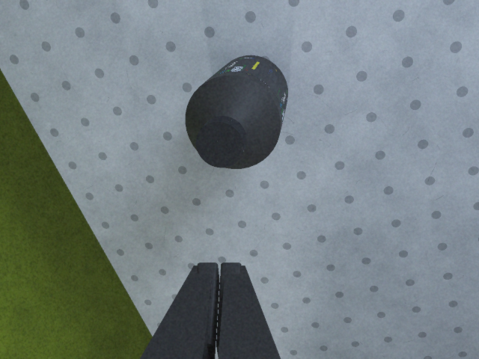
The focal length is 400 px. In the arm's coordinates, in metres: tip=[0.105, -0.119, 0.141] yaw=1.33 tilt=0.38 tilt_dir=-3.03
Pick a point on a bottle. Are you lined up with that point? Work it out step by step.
Bottle: pixel (238, 113)
Spot straight below the gripper: (267, 127)
Offset right in the picture ≈ -0.018 m
Offset up in the picture ≈ 0.012 m
Picture right, in the arm's axes = (cos(yaw), sin(yaw)) = (cos(1.33), sin(1.33)) = (0.238, 0.971)
Picture up, in the arm's axes = (-sin(yaw), cos(yaw)) = (-0.971, 0.238)
Move = offset right * picture right + offset up * picture up = -0.018 * (0.238, 0.971) + 0.012 * (-0.971, 0.238) = (-0.016, -0.015) m
Goal = tip + move = (0.105, -0.119) + (-0.016, -0.015) = (0.089, -0.134) m
Length of the move = sqrt((-0.016)^2 + (-0.015)^2) = 0.022 m
Lined up (within 0.02 m)? 0.022 >= 0.02, so no
